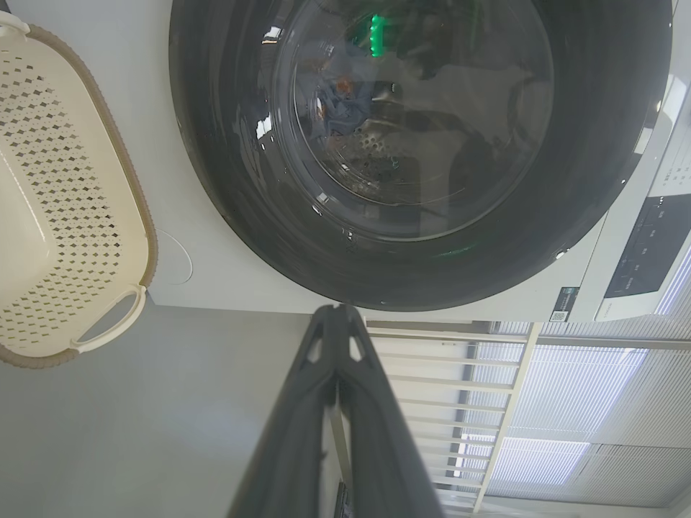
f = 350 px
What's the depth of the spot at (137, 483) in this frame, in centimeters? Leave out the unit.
60.6

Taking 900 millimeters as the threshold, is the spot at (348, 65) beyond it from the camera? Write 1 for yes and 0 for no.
0

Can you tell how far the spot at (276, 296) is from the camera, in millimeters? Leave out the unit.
544

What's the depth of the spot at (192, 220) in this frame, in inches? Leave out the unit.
19.1

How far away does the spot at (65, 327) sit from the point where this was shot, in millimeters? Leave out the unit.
389

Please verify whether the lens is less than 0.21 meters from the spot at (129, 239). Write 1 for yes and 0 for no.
0

